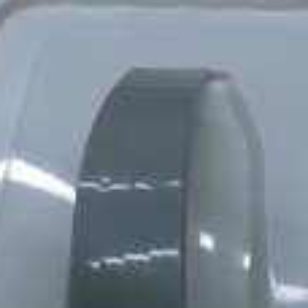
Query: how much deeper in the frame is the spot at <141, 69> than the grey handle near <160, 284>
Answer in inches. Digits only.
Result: 2.8
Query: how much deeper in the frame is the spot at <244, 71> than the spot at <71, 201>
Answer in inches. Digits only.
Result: 1.0
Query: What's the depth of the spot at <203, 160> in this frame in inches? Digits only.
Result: 6.9
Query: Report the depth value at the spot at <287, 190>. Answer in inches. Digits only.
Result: 6.7
